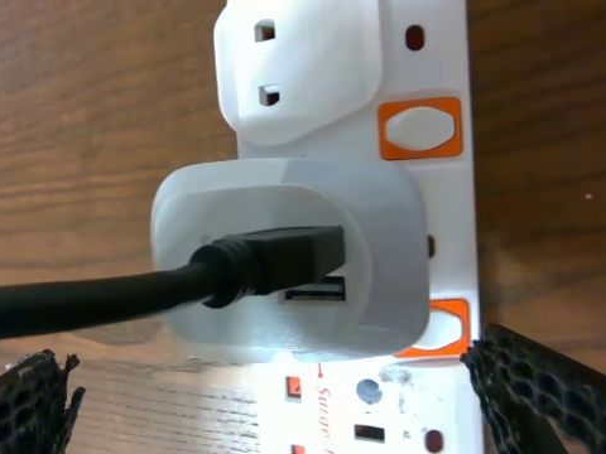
fingers to the white power strip at pixel 428,51 forward along the gripper's pointing direction: 4 cm
wrist-cam TCP alignment to the white power strip at pixel 428,51: Right: 4 cm; up: 7 cm
tip-to-white adapter block at pixel 389,252 offset: Right: 3 cm; up: 3 cm; back: 0 cm
